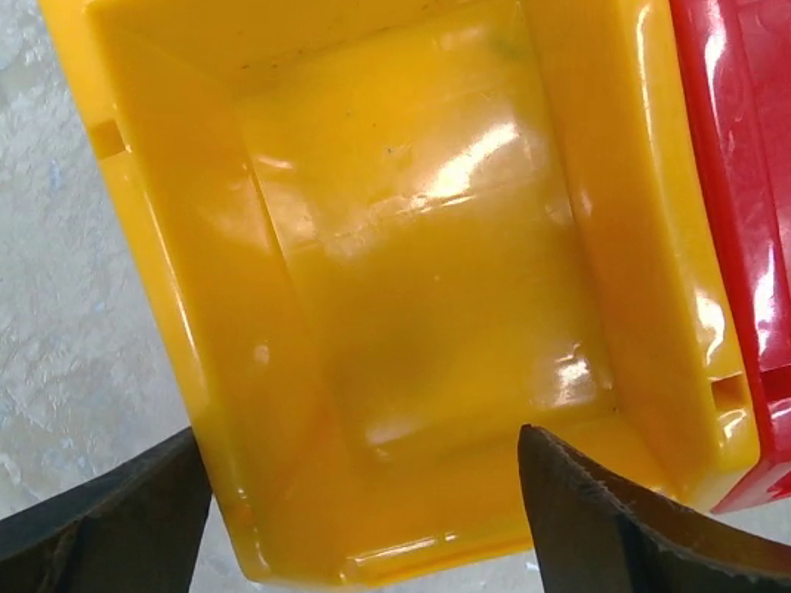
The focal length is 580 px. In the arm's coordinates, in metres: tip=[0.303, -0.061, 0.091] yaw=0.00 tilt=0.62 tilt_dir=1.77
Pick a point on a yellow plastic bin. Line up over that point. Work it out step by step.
Yellow plastic bin: pixel (410, 209)
Going straight down, the gripper lands at: (395, 369)
Error right in the picture ≈ 0.004 m
Error up in the picture ≈ 0.056 m
Picture right, in the arm's axes = (cos(yaw), sin(yaw)) = (cos(0.00), sin(0.00)) = (1.000, 0.000)
Picture up, in the arm's axes = (-sin(yaw), cos(yaw)) = (0.000, 1.000)
Move = error right × picture right + error up × picture up = 0.004 × (1.000, 0.000) + 0.056 × (0.000, 1.000) = (0.004, 0.056) m
New position = tip + move = (0.303, -0.061) + (0.004, 0.056) = (0.307, -0.005) m
Distance to move = √(0.004² + 0.056²) = 0.056 m
Lined up before moving (within 0.02 m)? 0.056 ≥ 0.02, so no
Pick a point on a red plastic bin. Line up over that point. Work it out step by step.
Red plastic bin: pixel (768, 46)
Going straight down, the gripper lands at: (395, 369)
Error right in the picture ≈ 0.113 m
Error up in the picture ≈ 0.106 m
Picture right, in the arm's axes = (cos(yaw), sin(yaw)) = (cos(0.00), sin(0.00)) = (1.000, 0.000)
Picture up, in the arm's axes = (-sin(yaw), cos(yaw)) = (0.000, 1.000)
Move = error right × picture right + error up × picture up = 0.113 × (1.000, 0.000) + 0.106 × (0.000, 1.000) = (0.113, 0.106) m
New position = tip + move = (0.303, -0.061) + (0.113, 0.106) = (0.416, 0.045) m
Distance to move = √(0.113² + 0.106²) = 0.155 m
Lined up before moving (within 0.02 m)? 0.155 ≥ 0.02, so no
